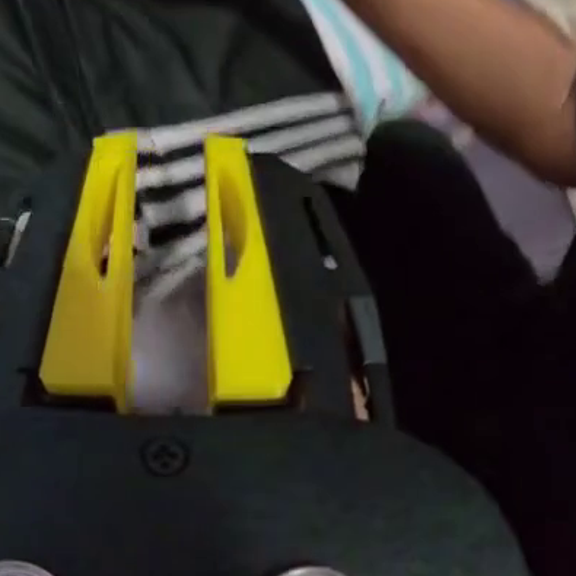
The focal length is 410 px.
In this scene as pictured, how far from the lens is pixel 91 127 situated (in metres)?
0.305

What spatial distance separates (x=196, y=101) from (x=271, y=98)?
0.134 m

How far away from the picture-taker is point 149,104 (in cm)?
36.0

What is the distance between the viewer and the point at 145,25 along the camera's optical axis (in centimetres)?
36.3

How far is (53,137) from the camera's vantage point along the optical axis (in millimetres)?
276

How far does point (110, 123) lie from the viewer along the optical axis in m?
0.321

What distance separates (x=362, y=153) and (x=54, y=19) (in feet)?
1.672

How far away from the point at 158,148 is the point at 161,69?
0.098 meters

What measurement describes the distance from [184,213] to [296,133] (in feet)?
0.757

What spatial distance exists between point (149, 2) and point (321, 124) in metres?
0.303

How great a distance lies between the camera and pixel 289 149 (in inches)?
20.14

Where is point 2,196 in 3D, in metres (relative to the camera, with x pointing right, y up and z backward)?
(-0.202, 0.054, -0.241)

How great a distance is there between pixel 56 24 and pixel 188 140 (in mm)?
181

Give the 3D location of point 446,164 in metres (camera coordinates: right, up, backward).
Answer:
(0.324, 0.221, -0.780)

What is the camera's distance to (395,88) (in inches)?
36.90

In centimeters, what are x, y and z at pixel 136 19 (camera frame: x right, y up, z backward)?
(-15.8, 28.7, -35.5)

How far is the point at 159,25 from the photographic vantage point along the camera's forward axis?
378 millimetres

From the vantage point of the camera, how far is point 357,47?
0.789 metres
